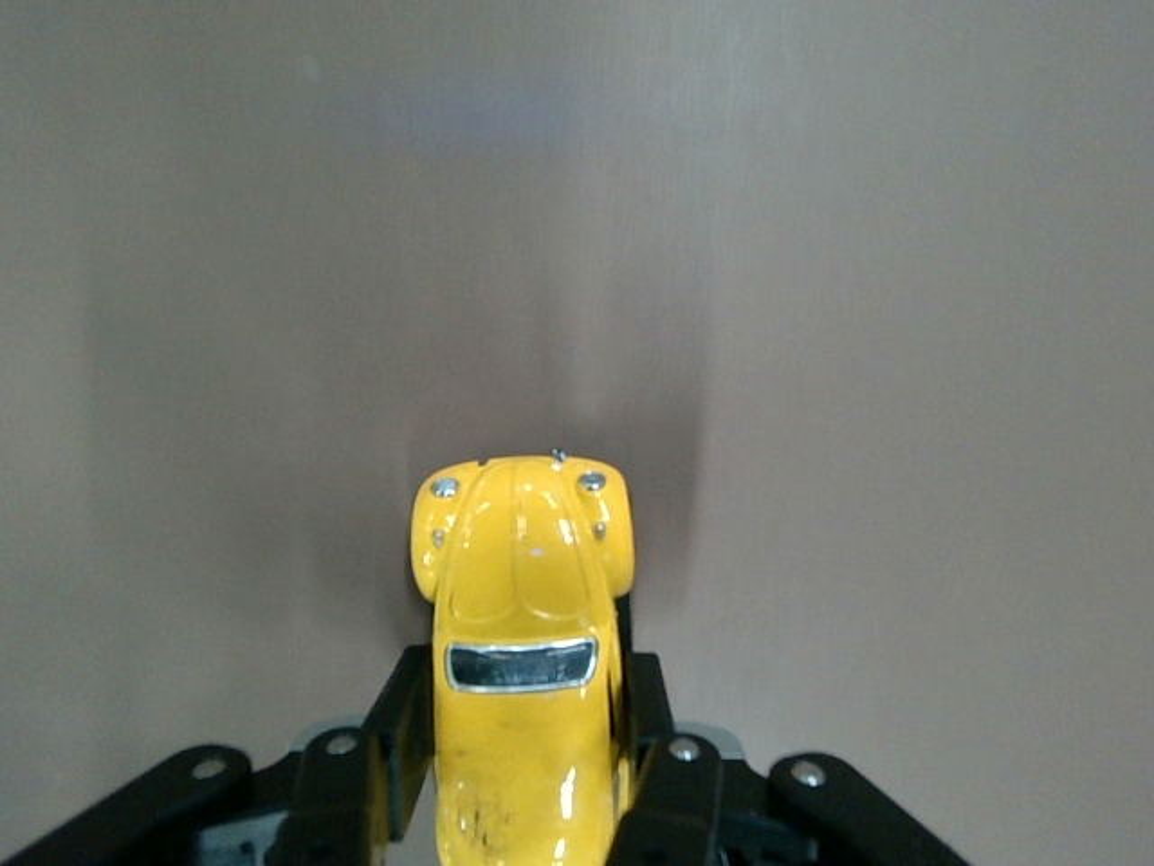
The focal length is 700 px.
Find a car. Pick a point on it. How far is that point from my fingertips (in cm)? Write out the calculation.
Where the fingertips would meet: pixel (535, 690), depth ≈ 16.4 cm
Car: pixel (520, 670), depth ≈ 13.0 cm
Ahead = object depth - fingertip depth = 13.0 - 16.4 = -3.4 cm
Right of the fingertips ≈ -0.1 cm
Down from the fingertips ≈ -1.6 cm
Distance = √(ahead² + right² + down²) = √((-3.4)² + (-0.1)² + (-1.6)²) = 3.8 cm
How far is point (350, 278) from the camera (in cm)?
15.6
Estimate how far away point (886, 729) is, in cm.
17.5
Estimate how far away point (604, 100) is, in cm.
15.6
